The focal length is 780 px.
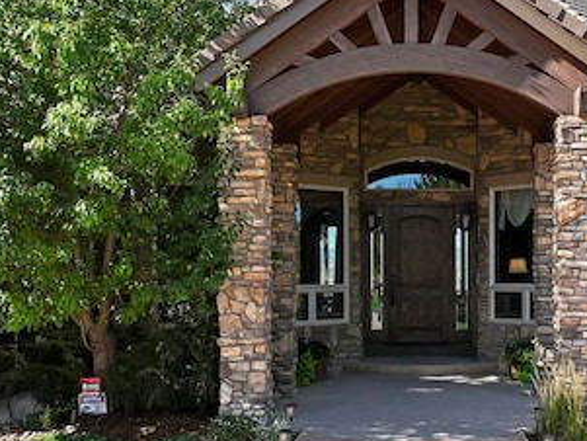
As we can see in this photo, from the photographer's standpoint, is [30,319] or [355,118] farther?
[355,118]

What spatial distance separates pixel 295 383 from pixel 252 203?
9.36 ft

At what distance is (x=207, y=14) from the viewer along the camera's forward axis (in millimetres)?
9946

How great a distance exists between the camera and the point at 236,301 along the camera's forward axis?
8100 millimetres

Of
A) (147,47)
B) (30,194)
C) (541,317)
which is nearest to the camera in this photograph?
(30,194)

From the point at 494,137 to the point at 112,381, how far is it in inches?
243

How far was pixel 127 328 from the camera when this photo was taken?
989cm

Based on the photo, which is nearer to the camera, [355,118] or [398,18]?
[398,18]

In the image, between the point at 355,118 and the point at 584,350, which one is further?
the point at 355,118

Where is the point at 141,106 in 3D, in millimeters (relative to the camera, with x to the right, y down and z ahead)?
(-1343, -1025, 7437)

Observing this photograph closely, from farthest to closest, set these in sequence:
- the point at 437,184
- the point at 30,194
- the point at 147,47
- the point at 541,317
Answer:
the point at 437,184 → the point at 541,317 → the point at 147,47 → the point at 30,194

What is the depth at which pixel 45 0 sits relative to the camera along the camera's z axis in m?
8.06

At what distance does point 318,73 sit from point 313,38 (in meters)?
0.36

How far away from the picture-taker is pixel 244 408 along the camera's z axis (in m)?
7.88

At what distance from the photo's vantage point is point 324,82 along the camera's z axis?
7.94m

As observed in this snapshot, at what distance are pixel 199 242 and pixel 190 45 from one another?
2846 millimetres

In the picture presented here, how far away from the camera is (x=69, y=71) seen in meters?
7.33

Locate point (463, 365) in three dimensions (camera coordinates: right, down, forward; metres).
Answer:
(2.38, 2.05, 10.68)

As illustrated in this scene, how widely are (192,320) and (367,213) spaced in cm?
382

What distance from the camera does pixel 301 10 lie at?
25.8ft

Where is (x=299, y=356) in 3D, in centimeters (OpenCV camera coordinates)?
(9, 183, 1055)

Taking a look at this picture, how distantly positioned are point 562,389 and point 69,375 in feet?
19.4

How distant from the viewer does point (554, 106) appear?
7.61 meters
